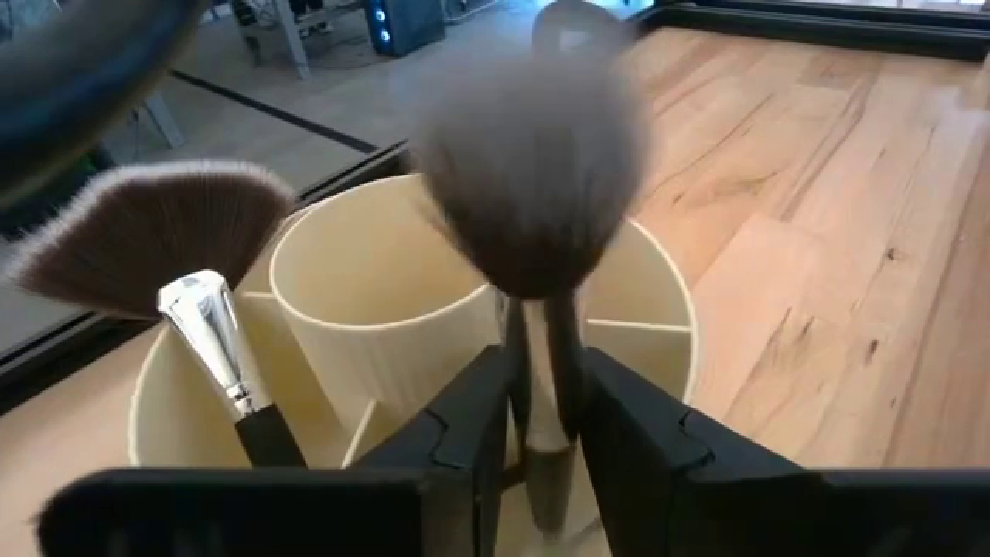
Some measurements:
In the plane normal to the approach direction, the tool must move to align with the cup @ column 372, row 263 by 4.7 centimetres to the left and 1.1 centimetres up.
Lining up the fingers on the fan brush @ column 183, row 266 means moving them 10.6 centimetres to the left and 0.8 centimetres up.
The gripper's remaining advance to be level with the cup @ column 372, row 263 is 4.1 centimetres.
